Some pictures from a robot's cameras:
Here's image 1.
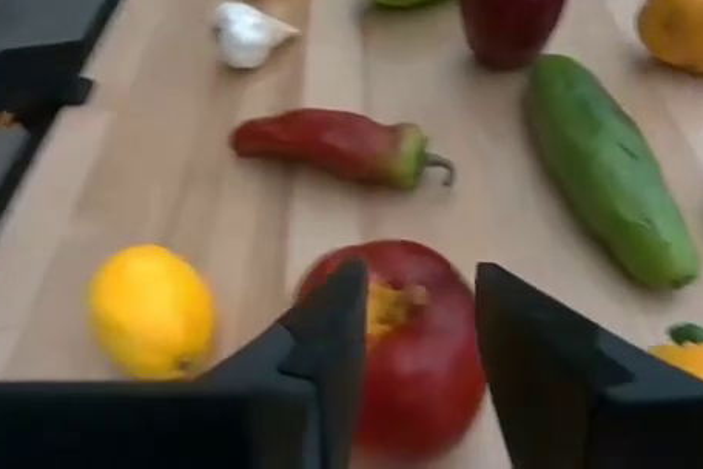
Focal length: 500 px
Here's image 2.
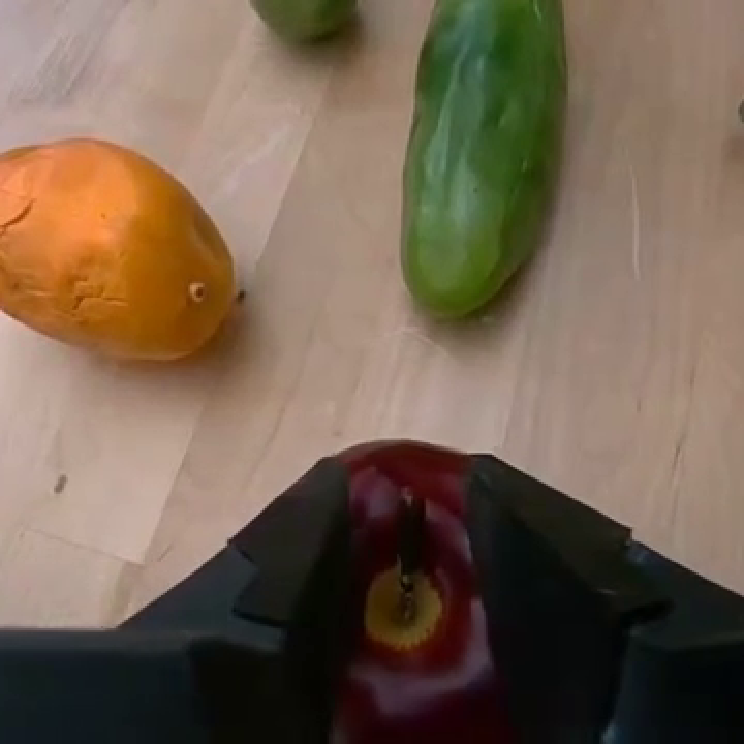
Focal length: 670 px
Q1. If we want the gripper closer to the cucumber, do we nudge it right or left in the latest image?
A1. right

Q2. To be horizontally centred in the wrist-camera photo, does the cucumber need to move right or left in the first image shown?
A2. left

